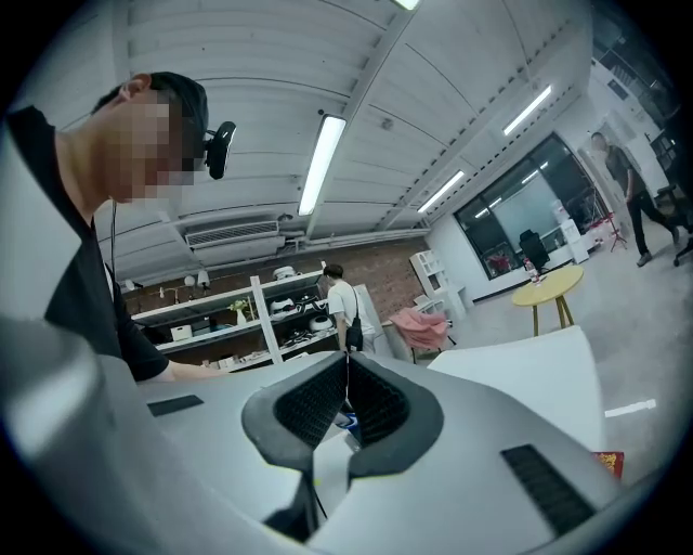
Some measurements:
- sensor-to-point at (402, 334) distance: 252 cm
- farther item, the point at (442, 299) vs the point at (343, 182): the point at (442, 299)
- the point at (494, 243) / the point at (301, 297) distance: 483 cm
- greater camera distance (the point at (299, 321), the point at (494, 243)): the point at (494, 243)
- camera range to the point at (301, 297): 225 cm
